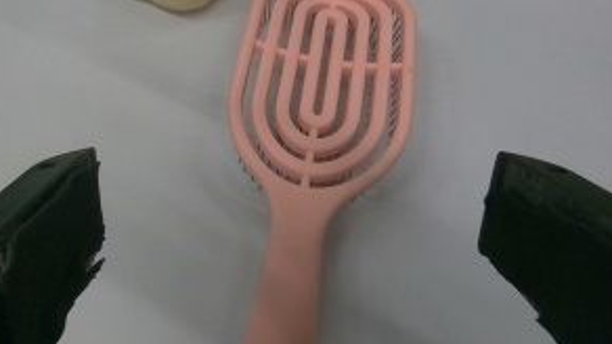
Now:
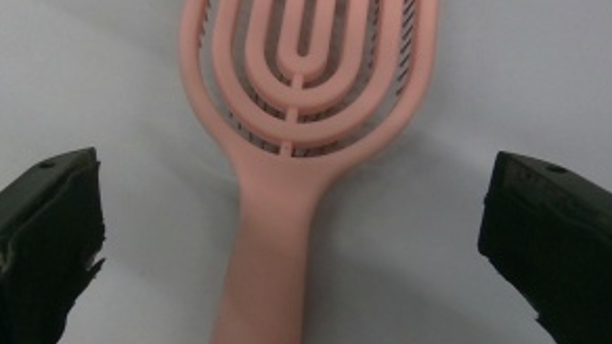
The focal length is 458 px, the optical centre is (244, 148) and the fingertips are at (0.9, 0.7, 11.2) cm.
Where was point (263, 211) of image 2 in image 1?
[287, 228]
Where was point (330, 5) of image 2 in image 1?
[337, 80]
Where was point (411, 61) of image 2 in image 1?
[397, 122]
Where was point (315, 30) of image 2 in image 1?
[326, 97]
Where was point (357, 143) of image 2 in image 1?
[358, 177]
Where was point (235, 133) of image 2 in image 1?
[268, 168]
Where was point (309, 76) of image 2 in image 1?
[321, 129]
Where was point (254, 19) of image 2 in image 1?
[282, 89]
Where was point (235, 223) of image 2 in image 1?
[264, 244]
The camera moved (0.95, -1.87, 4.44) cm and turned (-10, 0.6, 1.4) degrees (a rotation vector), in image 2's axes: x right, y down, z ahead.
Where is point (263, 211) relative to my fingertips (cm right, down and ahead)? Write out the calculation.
Match in image 1: (287, 228)
Lens distortion: small
Without the rotation = (287, 228) rotated by (10, -0.6, -1.4) degrees = (282, 146)
Disparity in y = 146 − 211 = -65 px
Pixels from centre = 146 − 148 = -2 px
Depth = (focal length × move down − pixels from centre × move ahead) ÷ disparity = (458 × (-1.87) − (-2) × 4.44) ÷ (-65) = (-856.46 − (-8.88)) ÷ (-65) = -847.58 ÷ (-65) = 13.0 cm
Right of the camera = (x − centre x) × depth ÷ focal length = (263 − 244) × 13.0 ÷ 458 = 0.5 cm
Down from the camera = (y − centre y) × depth ÷ focal length = (211 − 148) × 13.0 ÷ 458 = 1.8 cm
From the fingertips = (right, down, depth) − fingertips = (0.5, 1.8, 13.0) − (0.9, 0.7, 11.2) = (-0.4, 1.1, 1.8) cm
Would closing now pinch that exact spot? maybe
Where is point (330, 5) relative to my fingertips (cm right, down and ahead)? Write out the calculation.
Match in image 1: (337, 80)
Lens distortion: small
Without the rotation = (337, 80) rotated by (10, -0.6, -1.4) degrees = (333, -7)
Disparity in y = -7 − 5 = -12 px
Pixels from centre = -7 − 148 = -155 px
Depth = (focal length × move down − pixels from centre × move ahead) ÷ disparity = (458 × (-1.87) − (-155) × 4.44) ÷ (-12) = (-856.46 − (-688.2)) ÷ (-12) = -168.26 ÷ (-12) = 14.0 cm
Right of the camera = (x − centre x) × depth ÷ focal length = (330 − 244) × 14.0 ÷ 458 = 2.6 cm
Down from the camera = (y − centre y) × depth ÷ focal length = (5 − 148) × 14.0 ÷ 458 = -4.4 cm
From the fingertips = (right, down, depth) − fingertips = (2.6, -4.4, 14.0) − (0.9, 0.7, 11.2) = (1.7, -5.1, 2.8) cm
Would closing now pinch that exact spot? no
